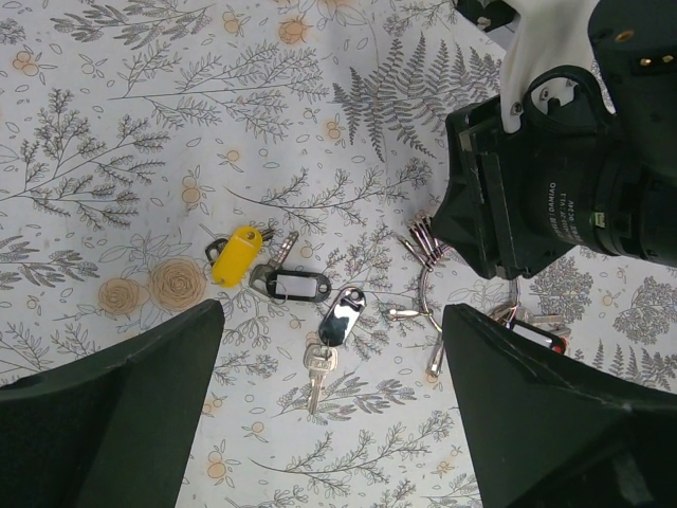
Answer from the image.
Question: If the wrist rolled 180 degrees so the camera is upside down, would the yellow tag located at (x=235, y=254) show up to the right or left of the plain black tag located at (x=342, y=314)?
Answer: Right

Question: If a caption for this image read 'the yellow tag located at (x=235, y=254) is on the left, the plain black tag located at (x=342, y=314) is on the right', would the caption contain an error?
Answer: No

